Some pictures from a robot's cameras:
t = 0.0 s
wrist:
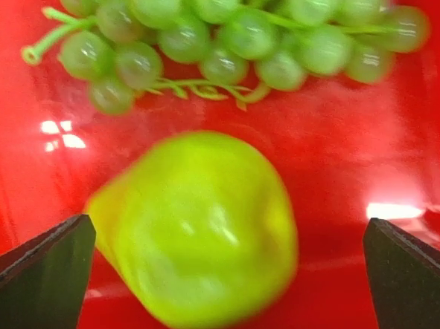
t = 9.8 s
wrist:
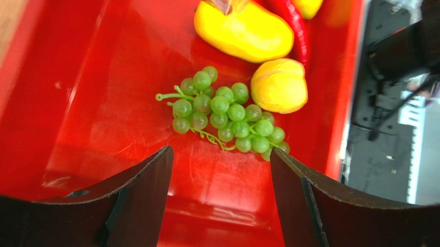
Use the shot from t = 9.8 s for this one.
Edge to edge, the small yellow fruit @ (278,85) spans 58 mm.
